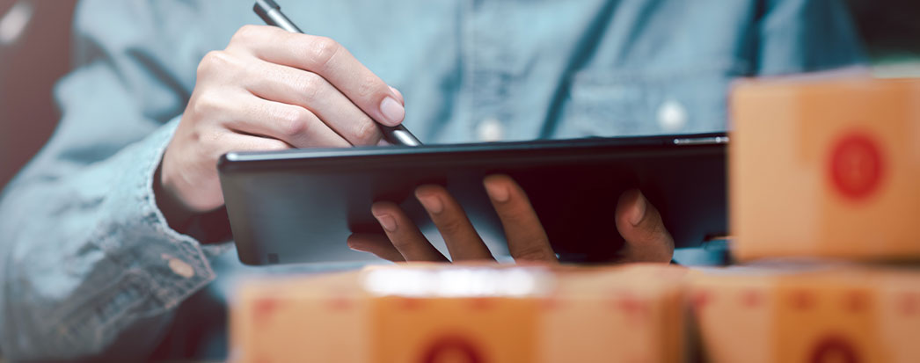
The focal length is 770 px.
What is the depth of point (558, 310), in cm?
25.8
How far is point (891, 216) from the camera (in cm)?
27.8
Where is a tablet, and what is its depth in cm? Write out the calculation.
Location: (545, 170)
Edges: (225, 199), (722, 181)
Span in the image = √((722 - 225)² + (199 - 181)²) = 497 px
Physical span ≈ 24.0 cm
Distance = focal length · physical span / span in the image = 770 · 24.0 / 497 = 37.2 cm
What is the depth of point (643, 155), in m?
0.345
